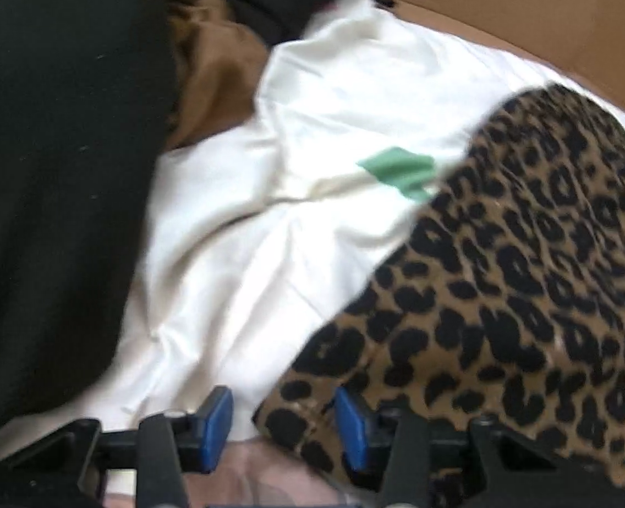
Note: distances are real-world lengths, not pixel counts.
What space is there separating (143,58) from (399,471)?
0.189m

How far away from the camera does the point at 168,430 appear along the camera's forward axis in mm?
86

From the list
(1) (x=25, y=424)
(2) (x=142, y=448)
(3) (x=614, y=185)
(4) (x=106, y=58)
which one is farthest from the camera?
(3) (x=614, y=185)

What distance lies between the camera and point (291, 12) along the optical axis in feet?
0.893

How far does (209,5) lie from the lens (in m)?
0.238

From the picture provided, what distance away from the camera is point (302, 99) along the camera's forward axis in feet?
0.841

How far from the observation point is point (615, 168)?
24.8 cm

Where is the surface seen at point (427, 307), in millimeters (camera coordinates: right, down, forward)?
(48, 22, 164)

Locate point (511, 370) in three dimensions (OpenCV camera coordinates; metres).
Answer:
(0.086, 0.048, 0.153)

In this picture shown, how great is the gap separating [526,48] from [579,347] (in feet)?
1.652

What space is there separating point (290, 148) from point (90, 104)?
0.123 m

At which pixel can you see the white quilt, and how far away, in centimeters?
(288, 187), 21.9 centimeters

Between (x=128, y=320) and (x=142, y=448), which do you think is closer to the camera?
(x=142, y=448)

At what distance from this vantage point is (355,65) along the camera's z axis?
296 millimetres

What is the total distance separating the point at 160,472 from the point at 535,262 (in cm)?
19.9

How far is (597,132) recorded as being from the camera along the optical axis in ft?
0.886

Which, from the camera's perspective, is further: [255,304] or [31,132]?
[255,304]

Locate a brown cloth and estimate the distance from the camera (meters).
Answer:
[216,71], 0.206 meters

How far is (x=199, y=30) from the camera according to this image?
0.207 metres
